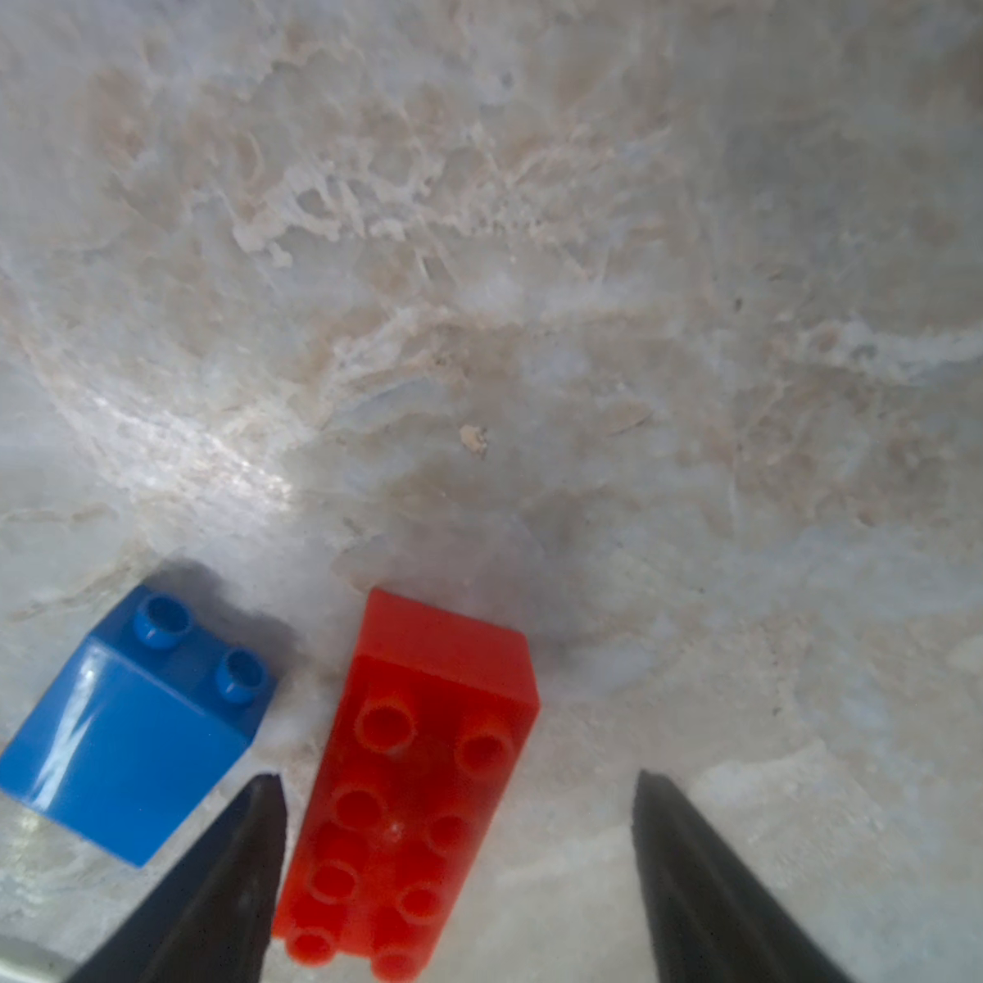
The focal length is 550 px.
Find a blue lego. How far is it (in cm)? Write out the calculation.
Location: (142, 722)
Opposite edges: (69, 828), (208, 632)
Size in the image = √((208 − 69)² + (828 − 632)²) = 240 px
Physical size ≈ 4.1 cm
Depth = focal length × physical size / size in the image = 550 × 4.1 / 240 = 9.4 cm
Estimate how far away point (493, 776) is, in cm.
8.7
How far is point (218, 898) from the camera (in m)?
0.07
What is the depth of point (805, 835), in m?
0.12
